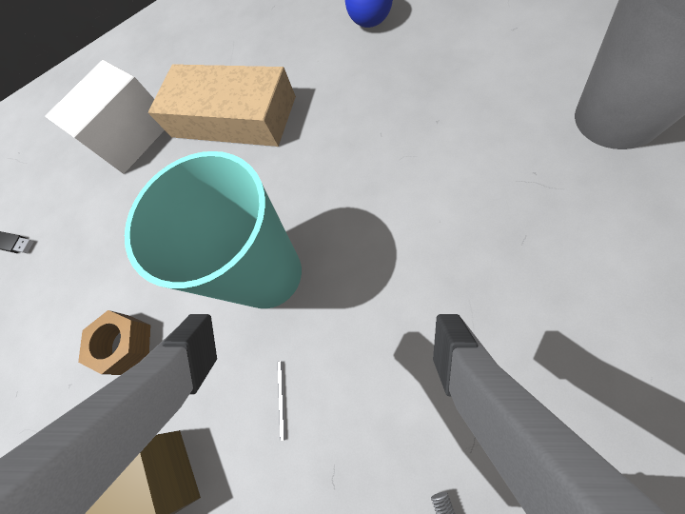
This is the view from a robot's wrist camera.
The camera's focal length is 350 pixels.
<question>Is the plug located at (14, 243) still farther away than 7.5 cm along the line the tool tip is pointing?</question>
<answer>Yes</answer>
<question>How far are the tips of the gripper jaws from the nut located at (104, 341)?</question>
<answer>21.6 cm</answer>
<question>Are the jaws nearer the block located at (108, 115) or the cup located at (209, 231)?</question>
<answer>The cup</answer>
<question>Work out where to send the fingers, relative to themselves, to reach the box located at (225, 103).</question>
<answer>9.4 cm left, 9.7 cm up, 19.7 cm forward</answer>
<question>Let me know if the block located at (152, 481) or the driver bit located at (281, 401) is nearer to the fingertips.</question>
<answer>The driver bit</answer>
<question>Measure the sideways offset of the cup located at (636, 75) from the jaws.</question>
<answer>16.5 cm right</answer>
<question>Which side of the fingers is the plug located at (14, 243) on, and how far over?</question>
<answer>28.8 cm left</answer>
<question>Gripper needs to go left or right to reach pixel (38, 171)?</question>
<answer>Left</answer>
